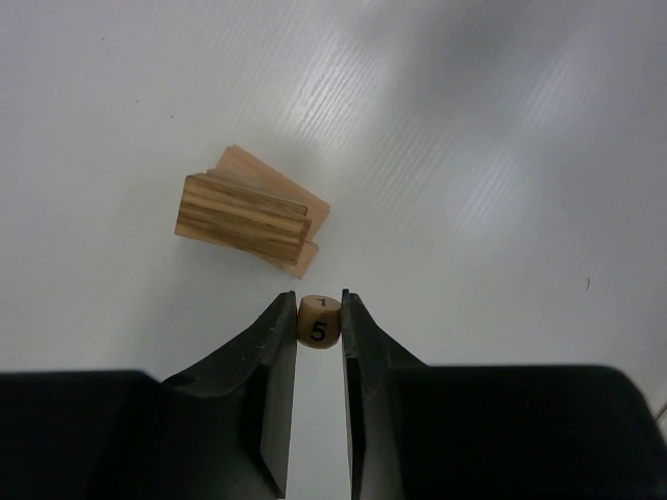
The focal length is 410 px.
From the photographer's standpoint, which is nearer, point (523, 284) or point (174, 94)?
point (174, 94)

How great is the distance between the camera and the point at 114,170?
0.27 metres

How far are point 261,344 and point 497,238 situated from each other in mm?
256

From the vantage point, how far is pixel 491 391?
3.4 cm

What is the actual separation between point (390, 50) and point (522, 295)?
20.8cm

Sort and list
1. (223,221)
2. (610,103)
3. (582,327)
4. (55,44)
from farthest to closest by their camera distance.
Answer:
(582,327) → (610,103) → (55,44) → (223,221)

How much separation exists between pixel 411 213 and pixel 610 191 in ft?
0.51

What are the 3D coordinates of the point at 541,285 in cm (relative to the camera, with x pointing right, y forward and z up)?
(16.1, 32.1, -2.8)

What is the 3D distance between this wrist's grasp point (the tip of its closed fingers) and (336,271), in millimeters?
150

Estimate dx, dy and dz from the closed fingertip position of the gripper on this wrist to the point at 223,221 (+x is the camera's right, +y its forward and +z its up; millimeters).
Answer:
(-48, 47, 33)

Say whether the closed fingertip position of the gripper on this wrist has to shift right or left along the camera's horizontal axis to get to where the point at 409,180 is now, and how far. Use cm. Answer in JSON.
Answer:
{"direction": "right", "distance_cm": 5.7}

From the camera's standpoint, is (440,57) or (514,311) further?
(514,311)

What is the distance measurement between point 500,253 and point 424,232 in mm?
63

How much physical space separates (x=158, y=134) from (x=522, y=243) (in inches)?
10.66

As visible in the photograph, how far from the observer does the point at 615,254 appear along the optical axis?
32.2cm

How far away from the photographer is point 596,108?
0.29 metres

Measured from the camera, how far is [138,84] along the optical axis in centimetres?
25.6

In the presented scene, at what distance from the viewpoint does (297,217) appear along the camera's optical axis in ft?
0.66

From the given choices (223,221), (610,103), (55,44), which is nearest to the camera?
(223,221)

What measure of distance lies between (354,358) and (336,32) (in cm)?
24.0

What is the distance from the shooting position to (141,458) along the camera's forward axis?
0.098 feet

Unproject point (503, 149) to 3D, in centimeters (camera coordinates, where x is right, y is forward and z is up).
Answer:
(12.0, 29.2, 7.3)

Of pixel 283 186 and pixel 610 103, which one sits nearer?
pixel 283 186

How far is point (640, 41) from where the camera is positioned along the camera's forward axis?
11.25 inches

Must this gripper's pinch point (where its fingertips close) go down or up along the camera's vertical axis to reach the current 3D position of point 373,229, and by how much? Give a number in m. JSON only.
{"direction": "up", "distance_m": 0.034}

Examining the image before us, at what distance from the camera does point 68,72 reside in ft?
0.82

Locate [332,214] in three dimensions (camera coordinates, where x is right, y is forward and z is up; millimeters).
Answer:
(-3, 289, 26)
